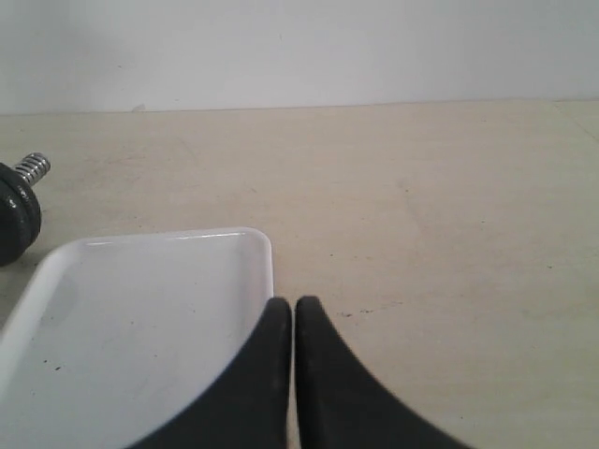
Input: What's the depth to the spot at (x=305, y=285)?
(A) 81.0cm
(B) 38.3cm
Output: B
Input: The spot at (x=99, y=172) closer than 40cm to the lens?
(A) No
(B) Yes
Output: A
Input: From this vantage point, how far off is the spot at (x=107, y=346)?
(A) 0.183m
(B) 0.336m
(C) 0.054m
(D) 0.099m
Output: B
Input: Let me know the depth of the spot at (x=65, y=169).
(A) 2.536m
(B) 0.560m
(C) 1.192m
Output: B
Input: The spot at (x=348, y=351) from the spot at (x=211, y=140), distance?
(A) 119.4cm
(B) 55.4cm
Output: B
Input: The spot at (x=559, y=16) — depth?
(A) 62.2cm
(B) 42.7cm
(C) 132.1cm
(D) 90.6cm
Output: A
